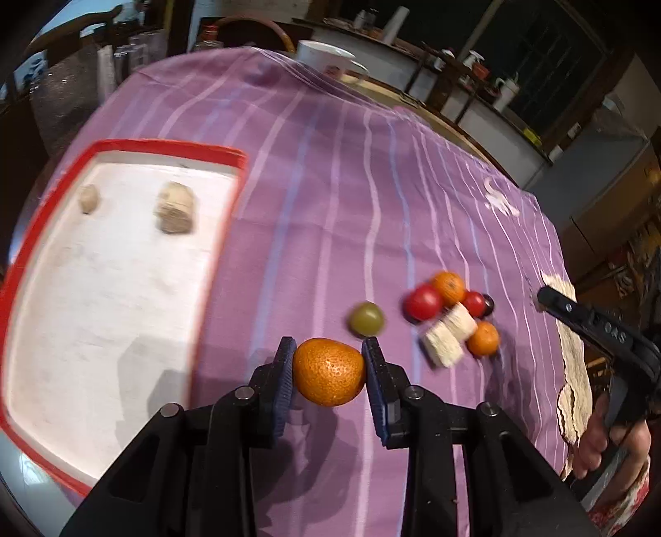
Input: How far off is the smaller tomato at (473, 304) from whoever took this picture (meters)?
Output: Its depth is about 0.218m.
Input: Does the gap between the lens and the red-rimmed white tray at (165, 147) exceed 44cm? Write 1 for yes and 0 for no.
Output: 0
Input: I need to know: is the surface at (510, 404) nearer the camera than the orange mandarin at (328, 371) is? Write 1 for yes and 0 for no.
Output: 0
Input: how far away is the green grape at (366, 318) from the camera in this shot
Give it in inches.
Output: Depth: 7.1in.
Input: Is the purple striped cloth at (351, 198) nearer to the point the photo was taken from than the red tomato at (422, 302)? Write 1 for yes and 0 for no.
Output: 0
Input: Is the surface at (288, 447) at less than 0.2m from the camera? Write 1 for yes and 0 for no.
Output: 1
